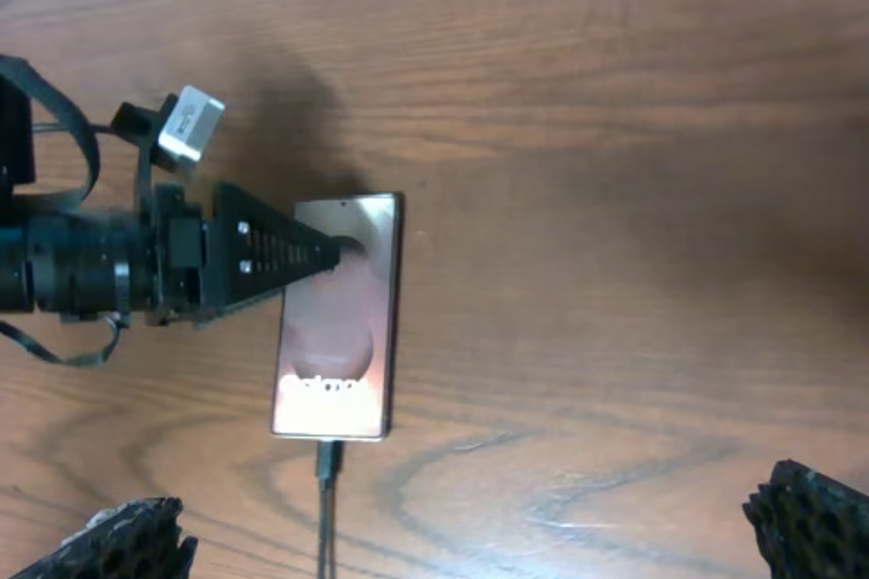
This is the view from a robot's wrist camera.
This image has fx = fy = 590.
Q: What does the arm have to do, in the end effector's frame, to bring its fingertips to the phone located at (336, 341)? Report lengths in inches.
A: The fingertips will meet the phone located at (336, 341) after a gripper-frame move of 3.0 in to the left, 4.0 in down and 10.8 in forward.
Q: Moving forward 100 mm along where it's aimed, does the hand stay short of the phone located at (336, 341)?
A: Yes
